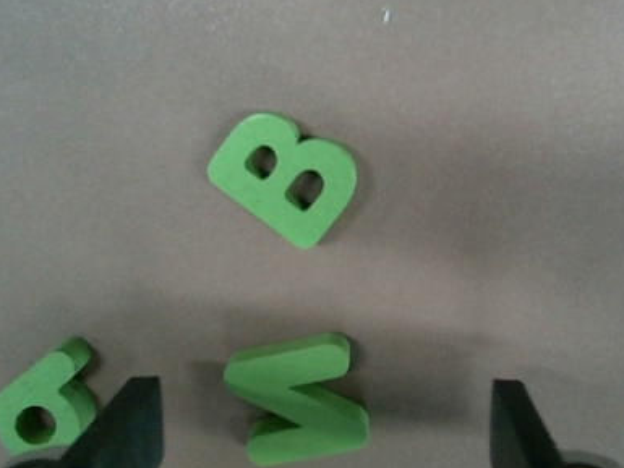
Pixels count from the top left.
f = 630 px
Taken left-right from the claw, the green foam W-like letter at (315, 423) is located 0.2 centimetres to the left.
